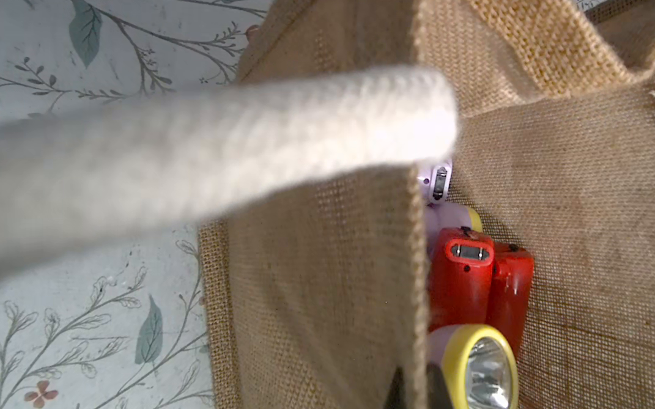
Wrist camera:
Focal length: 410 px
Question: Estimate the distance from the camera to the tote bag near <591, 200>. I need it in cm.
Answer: 21.0 centimetres

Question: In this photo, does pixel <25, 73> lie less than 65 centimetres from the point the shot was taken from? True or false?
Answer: true

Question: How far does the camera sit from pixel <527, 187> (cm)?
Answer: 25.5 centimetres

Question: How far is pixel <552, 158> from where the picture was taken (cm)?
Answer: 23.6 centimetres

